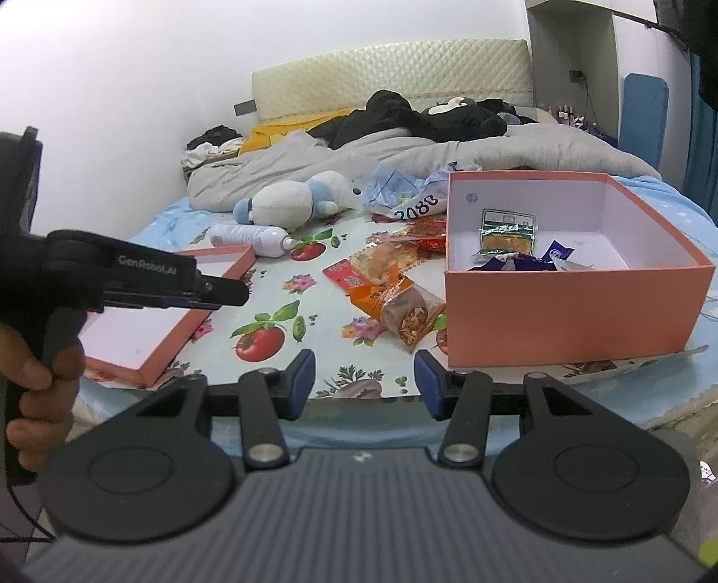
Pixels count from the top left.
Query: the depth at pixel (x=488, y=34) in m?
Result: 1.61
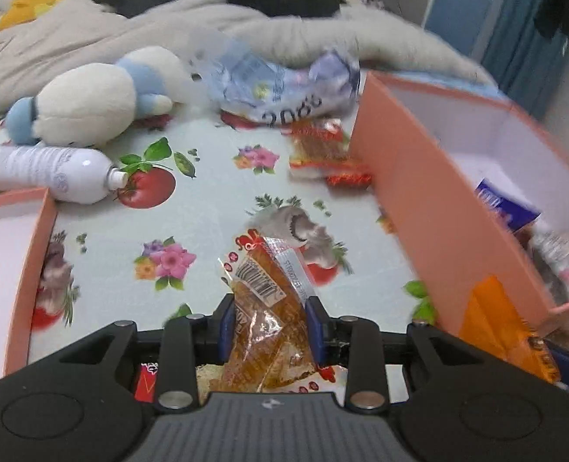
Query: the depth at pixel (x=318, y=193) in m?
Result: 0.38
